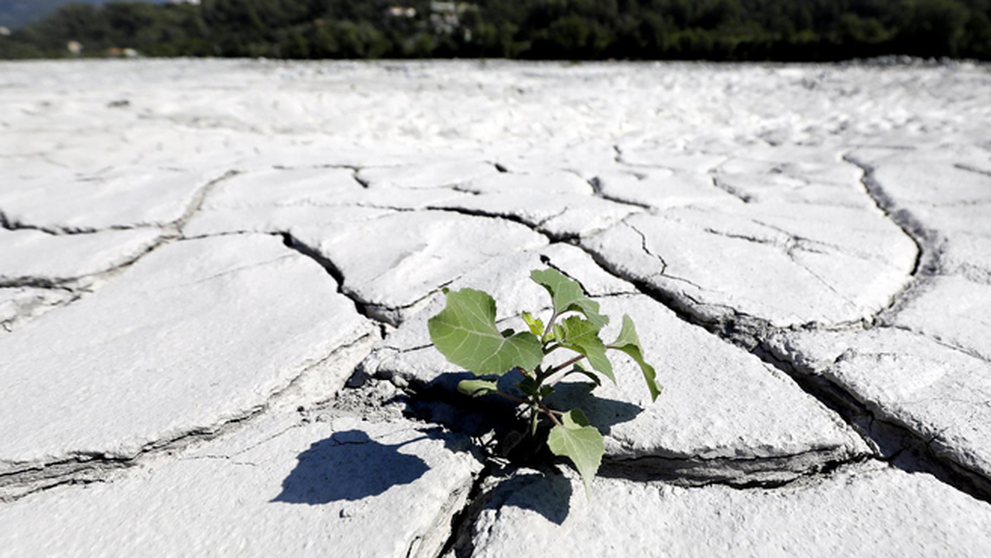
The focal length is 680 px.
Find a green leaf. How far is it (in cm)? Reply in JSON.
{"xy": [480, 337], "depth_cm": 33.2}
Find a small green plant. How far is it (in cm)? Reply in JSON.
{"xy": [527, 356], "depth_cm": 32.6}
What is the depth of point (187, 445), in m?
0.396
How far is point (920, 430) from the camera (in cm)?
39.3
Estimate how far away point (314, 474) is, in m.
0.371
